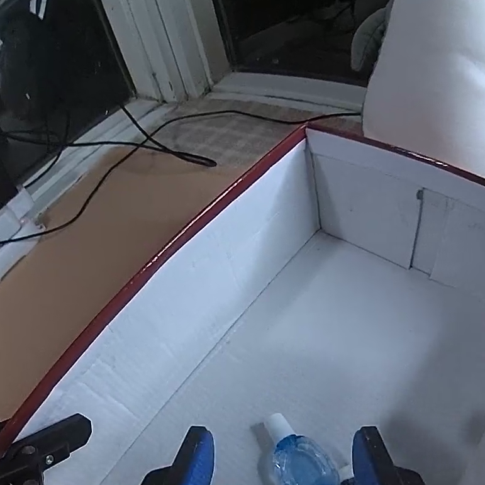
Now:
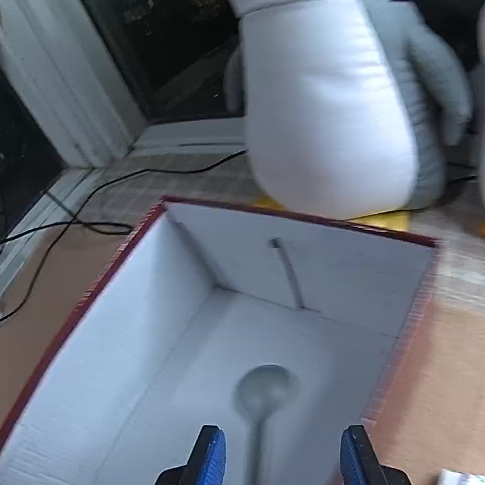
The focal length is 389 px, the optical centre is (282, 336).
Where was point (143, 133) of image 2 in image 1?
[224, 78]
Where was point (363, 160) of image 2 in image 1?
out of view
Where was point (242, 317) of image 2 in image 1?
[348, 265]
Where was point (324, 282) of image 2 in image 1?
[453, 243]
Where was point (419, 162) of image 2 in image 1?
out of view
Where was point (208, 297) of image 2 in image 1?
[310, 240]
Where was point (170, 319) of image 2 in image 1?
[275, 251]
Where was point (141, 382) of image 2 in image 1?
[233, 312]
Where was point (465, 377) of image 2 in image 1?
out of view
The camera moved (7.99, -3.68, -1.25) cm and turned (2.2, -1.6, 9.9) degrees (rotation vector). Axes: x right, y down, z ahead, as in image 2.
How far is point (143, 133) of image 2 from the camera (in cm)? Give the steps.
In image 1: (224, 78)
Lens distortion: too large to triangulate
Estimated depth ~ 52.9 cm
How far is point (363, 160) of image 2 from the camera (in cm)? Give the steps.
In image 1: out of view, so can't triangulate
Estimated depth ~ 25.5 cm
